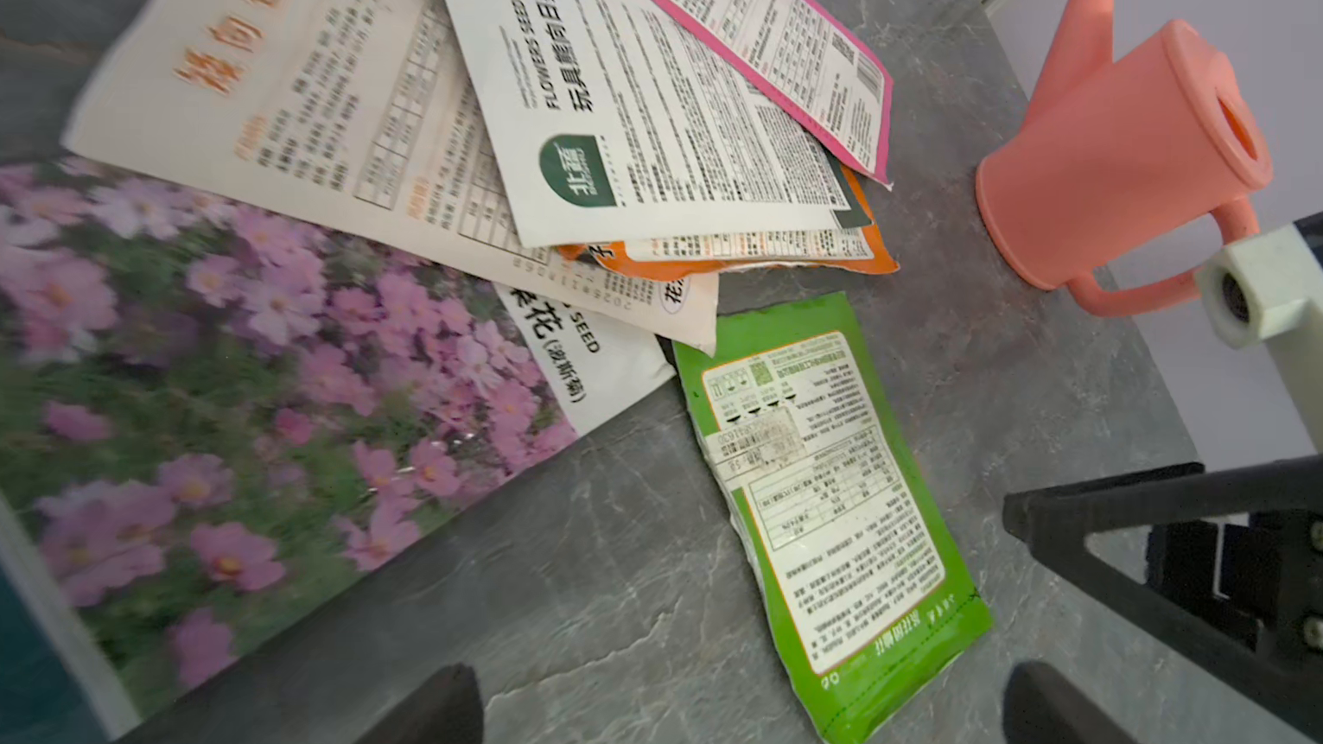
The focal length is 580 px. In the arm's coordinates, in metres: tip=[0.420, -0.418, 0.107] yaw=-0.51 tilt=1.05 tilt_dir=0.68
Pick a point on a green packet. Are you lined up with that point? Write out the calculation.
Green packet: at (875, 608)
Going straight down, the gripper lands at: (567, 694)
Gap right in the image ≈ 0.112 m
Gap up in the image ≈ 0.025 m
Image right, in the arm's axes = (cos(yaw), sin(yaw)) = (cos(-0.51), sin(-0.51)) = (0.873, -0.488)
Image up, in the arm's axes = (-sin(yaw), cos(yaw)) = (0.488, 0.873)
Move = gap right * image right + gap up * image up = 0.112 * (0.873, -0.488) + 0.025 * (0.488, 0.873) = (0.110, -0.033) m
Target = tip + move = (0.420, -0.418) + (0.110, -0.033) = (0.530, -0.451) m
Length of the move = sqrt(0.110^2 + (-0.033)^2) = 0.115 m
Lined up (within 0.02 m)? 0.115 >= 0.02, so no
